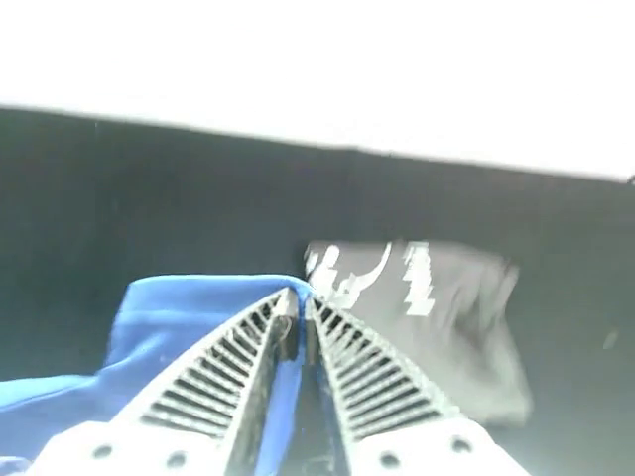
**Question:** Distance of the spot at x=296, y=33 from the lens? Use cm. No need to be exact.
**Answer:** about 49 cm

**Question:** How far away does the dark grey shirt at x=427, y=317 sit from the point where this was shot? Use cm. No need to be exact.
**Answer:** about 39 cm

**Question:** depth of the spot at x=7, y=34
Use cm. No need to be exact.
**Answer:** about 49 cm

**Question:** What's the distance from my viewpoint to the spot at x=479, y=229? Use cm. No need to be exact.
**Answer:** about 48 cm

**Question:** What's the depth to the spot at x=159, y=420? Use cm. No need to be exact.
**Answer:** about 8 cm

